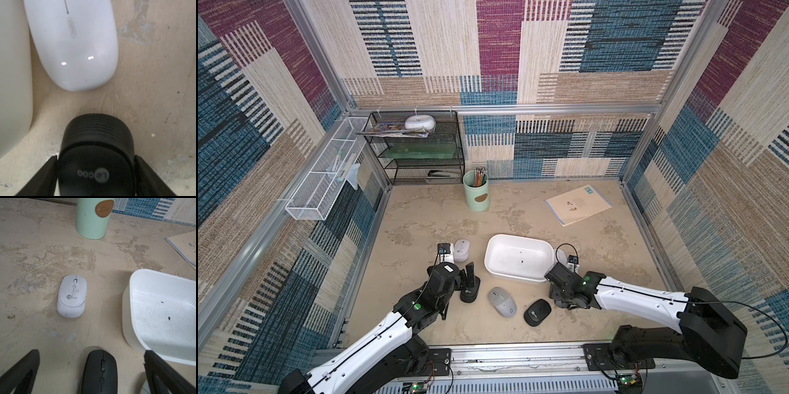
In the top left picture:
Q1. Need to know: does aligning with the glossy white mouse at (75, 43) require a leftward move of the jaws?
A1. Yes

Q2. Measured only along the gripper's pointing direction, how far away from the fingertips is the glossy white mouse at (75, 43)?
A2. 1.6 cm from the fingertips.

